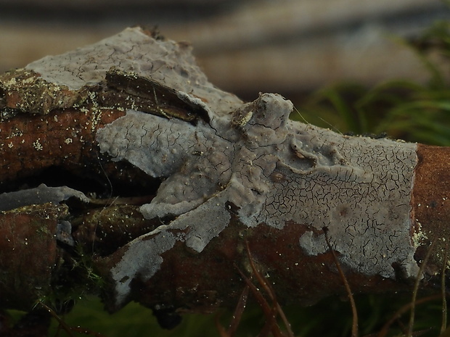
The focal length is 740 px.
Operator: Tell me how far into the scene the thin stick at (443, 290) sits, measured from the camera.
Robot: 10.0 cm
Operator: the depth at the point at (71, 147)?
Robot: 10.9 cm
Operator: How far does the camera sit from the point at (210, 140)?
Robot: 10.7 cm
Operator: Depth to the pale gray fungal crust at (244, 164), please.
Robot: 10.4 cm
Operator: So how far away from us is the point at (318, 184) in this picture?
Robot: 10.5 cm
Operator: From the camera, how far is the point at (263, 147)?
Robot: 10.5 cm
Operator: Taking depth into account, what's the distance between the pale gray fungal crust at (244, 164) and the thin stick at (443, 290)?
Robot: 3.2 cm
